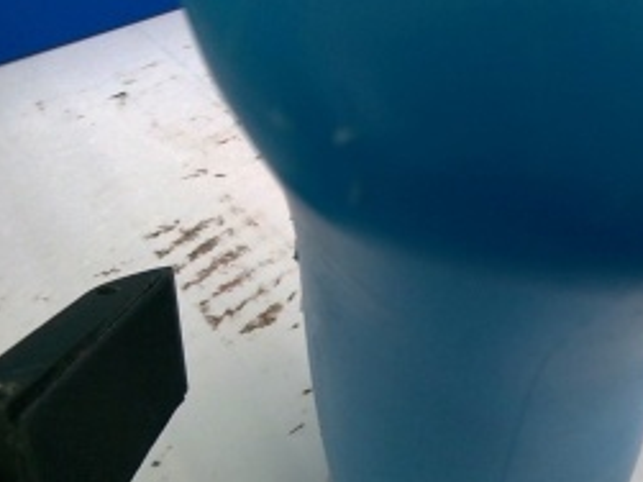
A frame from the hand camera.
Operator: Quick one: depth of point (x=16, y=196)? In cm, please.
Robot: 26.1 centimetres
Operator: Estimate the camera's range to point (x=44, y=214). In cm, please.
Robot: 25.0 centimetres
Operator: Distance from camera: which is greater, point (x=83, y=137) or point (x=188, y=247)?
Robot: point (x=83, y=137)
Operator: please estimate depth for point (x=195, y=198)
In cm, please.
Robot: 24.7 centimetres
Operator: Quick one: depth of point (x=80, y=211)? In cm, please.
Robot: 24.9 centimetres
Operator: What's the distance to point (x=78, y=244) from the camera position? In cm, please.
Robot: 23.4 centimetres
